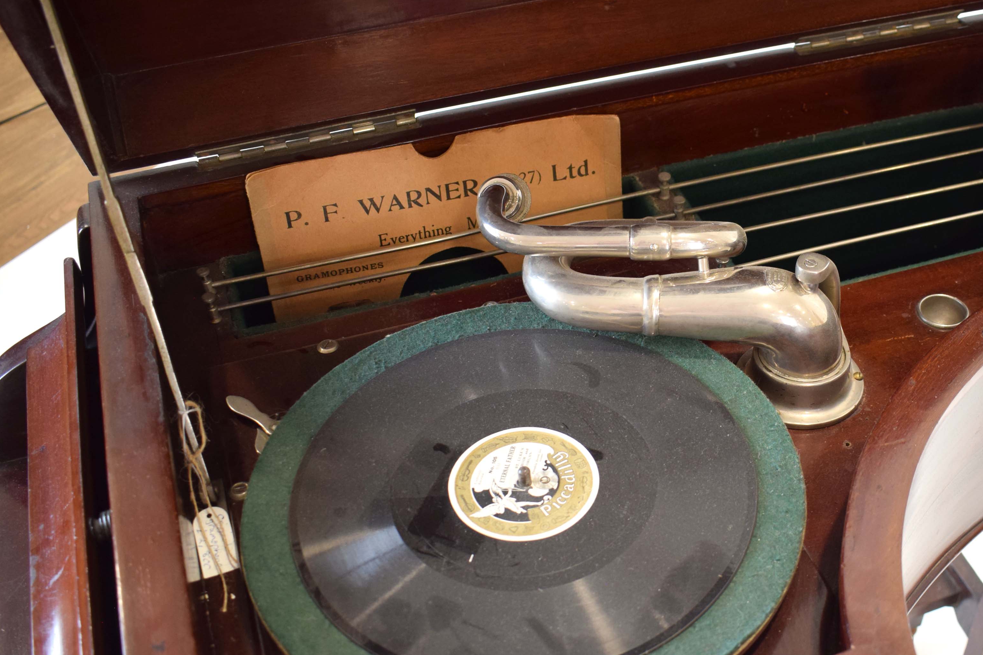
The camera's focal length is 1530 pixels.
Question: Looking at this picture, how long is the curved metal tone arm tube at pixel column 692, row 299 in centimeters? Tell me briefly.
Answer: Maybe 24.2 centimeters.

Question: Could you tell me whether the curved metal tone arm tube at pixel column 692, row 299 would fit into a gap 5 centimeters wide?
Answer: No.

Question: Checking: how far is the curved metal tone arm tube at pixel column 692, row 299 from my camera right now in centimeters? Tell me briefly.
Answer: Close to 87.9 centimeters.

